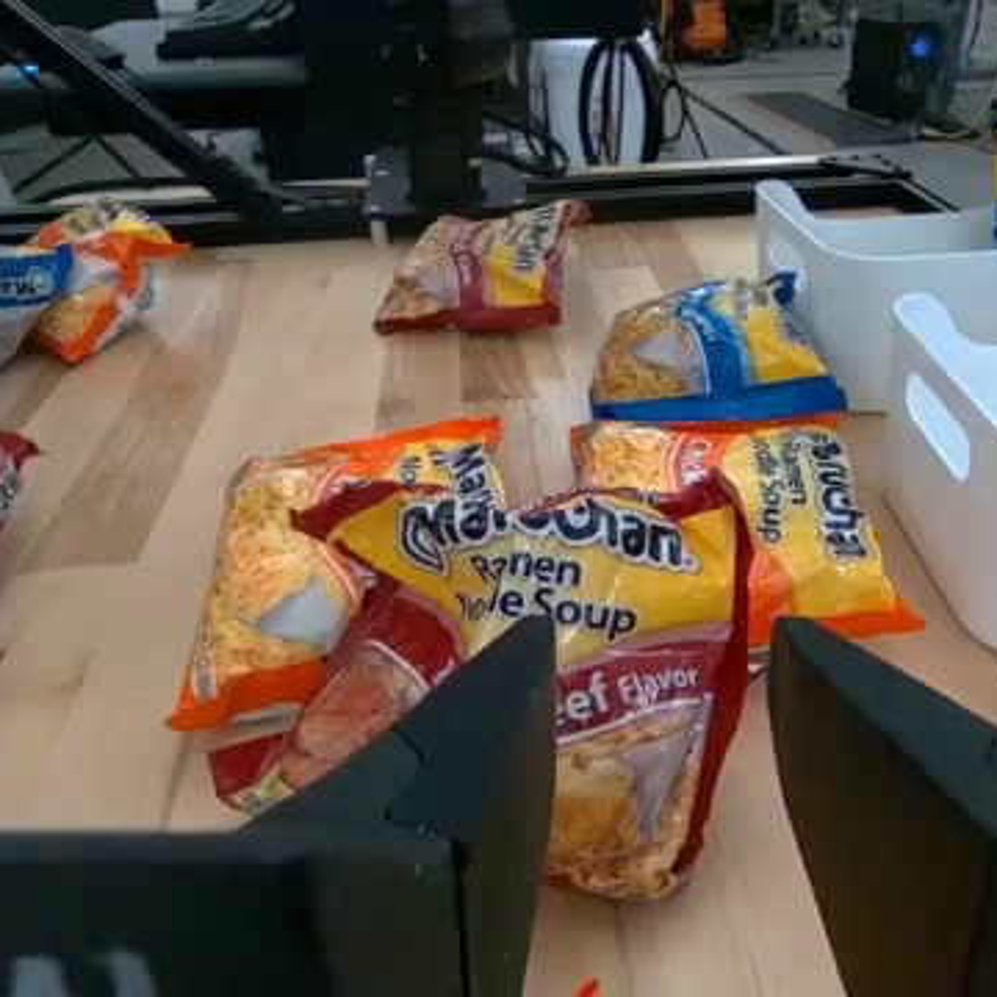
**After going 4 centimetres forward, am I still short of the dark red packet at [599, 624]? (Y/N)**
Y

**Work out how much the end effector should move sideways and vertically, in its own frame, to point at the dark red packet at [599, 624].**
left: 0.7 centimetres / down: 5.0 centimetres

